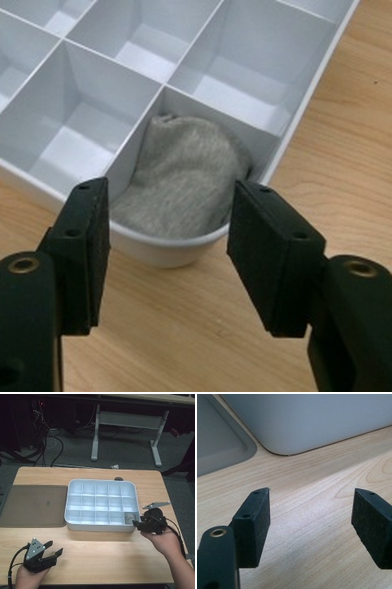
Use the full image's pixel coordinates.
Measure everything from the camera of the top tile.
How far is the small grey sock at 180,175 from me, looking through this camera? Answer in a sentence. The small grey sock at 180,175 lies at roughly 18.2 centimetres from the camera.
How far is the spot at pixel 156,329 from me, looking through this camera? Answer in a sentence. The spot at pixel 156,329 lies at roughly 18.6 centimetres from the camera.
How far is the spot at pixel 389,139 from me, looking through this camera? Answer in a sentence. The spot at pixel 389,139 lies at roughly 24.5 centimetres from the camera.
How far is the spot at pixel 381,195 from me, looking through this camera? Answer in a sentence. The spot at pixel 381,195 lies at roughly 23.0 centimetres from the camera.
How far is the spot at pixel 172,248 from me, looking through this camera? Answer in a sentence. The spot at pixel 172,248 lies at roughly 12.7 centimetres from the camera.
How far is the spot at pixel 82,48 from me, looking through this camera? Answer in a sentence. The spot at pixel 82,48 lies at roughly 17.8 centimetres from the camera.
